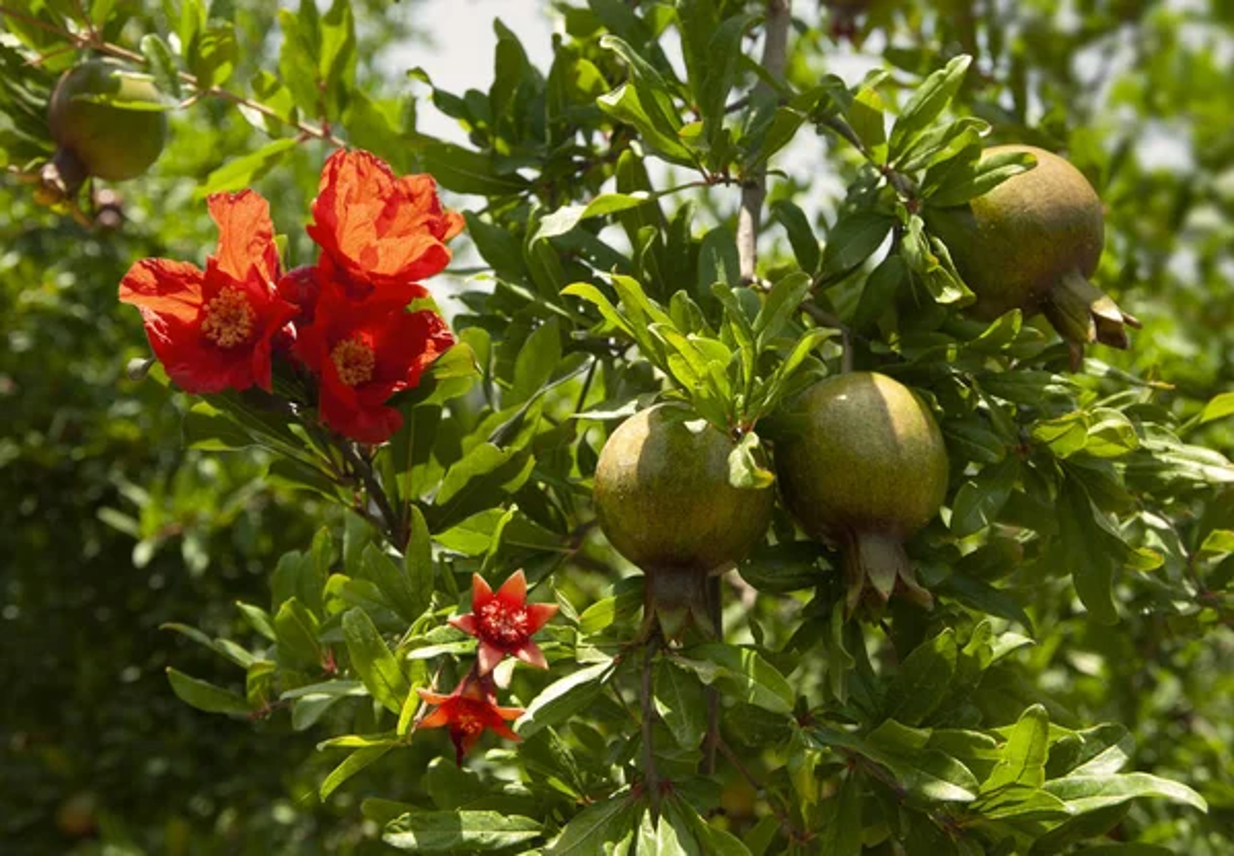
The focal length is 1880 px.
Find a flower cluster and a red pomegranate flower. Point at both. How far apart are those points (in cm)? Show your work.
Flower cluster: pixel (309, 299), depth ≈ 66.2 cm
Red pomegranate flower: pixel (214, 303), depth ≈ 65.4 cm
Difference across the image ≈ 3.2 cm
Depth difference = 66.2 − 65.4 = 0.8 cm
Straight-line distance = √(difference across the image² + depth difference²) = √(3.2² + 0.8²) = 3.3 cm
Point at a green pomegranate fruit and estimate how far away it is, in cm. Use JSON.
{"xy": [862, 476], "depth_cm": 62.6}
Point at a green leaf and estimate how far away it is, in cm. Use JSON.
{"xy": [1119, 791], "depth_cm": 62.7}
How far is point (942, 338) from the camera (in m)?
0.68
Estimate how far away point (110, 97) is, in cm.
83.8
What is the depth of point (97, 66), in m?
0.85
